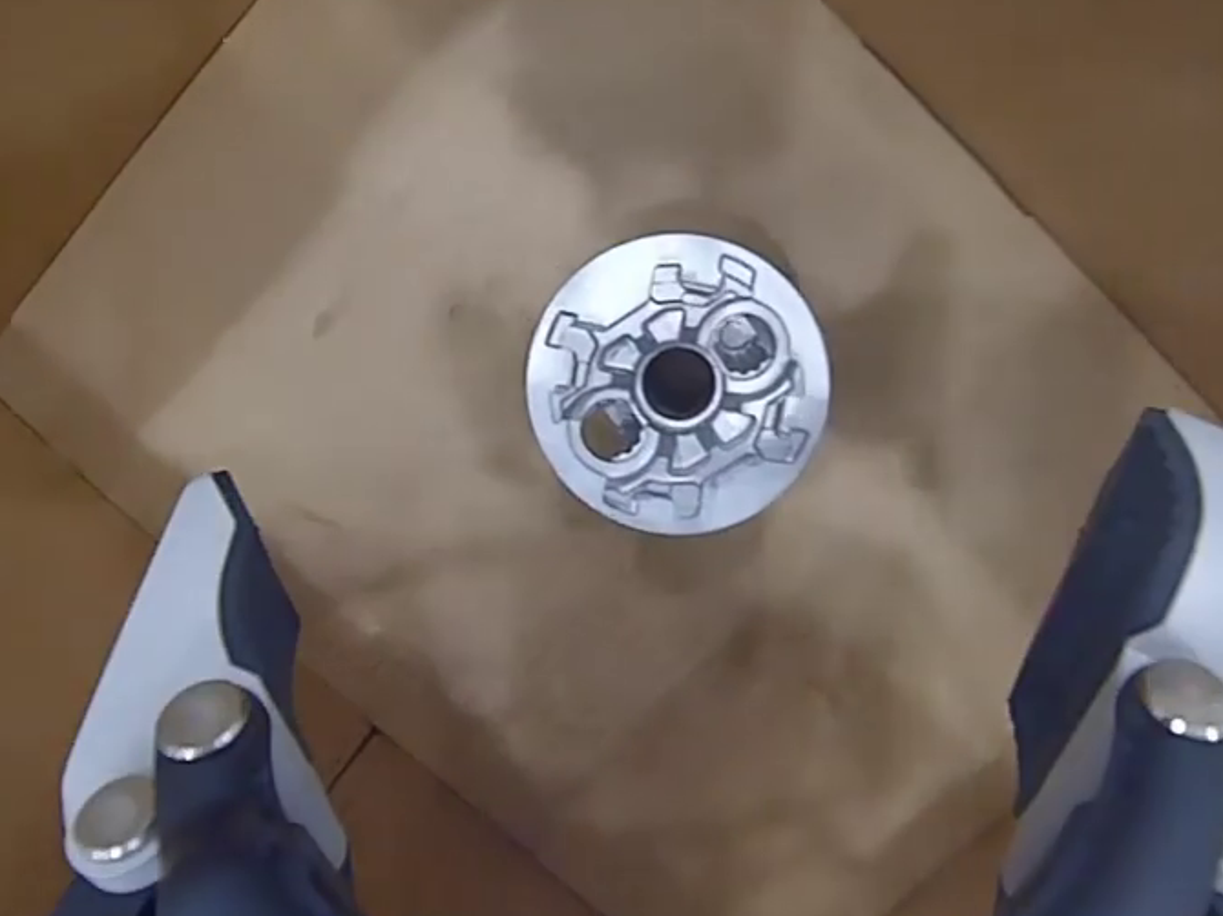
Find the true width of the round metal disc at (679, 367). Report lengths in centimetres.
5.9 cm.

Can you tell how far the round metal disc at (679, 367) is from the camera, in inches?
6.7 in.

